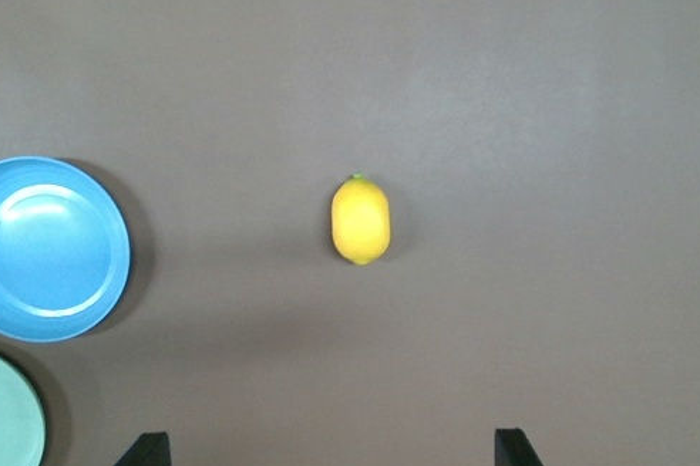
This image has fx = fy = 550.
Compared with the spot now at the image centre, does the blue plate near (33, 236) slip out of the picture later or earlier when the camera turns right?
earlier
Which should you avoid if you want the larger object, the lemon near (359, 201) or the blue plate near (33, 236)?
the lemon
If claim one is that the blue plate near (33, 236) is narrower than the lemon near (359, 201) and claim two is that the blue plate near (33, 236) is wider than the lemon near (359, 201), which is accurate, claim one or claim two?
claim two
